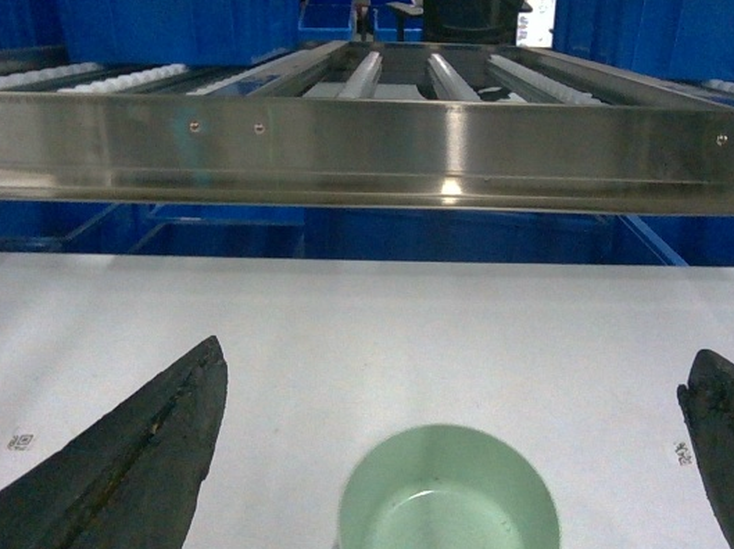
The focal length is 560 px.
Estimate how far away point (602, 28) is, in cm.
105.3
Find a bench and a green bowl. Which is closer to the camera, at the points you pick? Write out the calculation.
Bench: pixel (367, 323), depth ≈ 51.3 cm
Green bowl: pixel (447, 513), depth ≈ 34.4 cm
Compare the depths: 34.4 < 51.3
Closer to the camera: green bowl
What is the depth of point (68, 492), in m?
0.064
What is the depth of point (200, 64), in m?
0.988
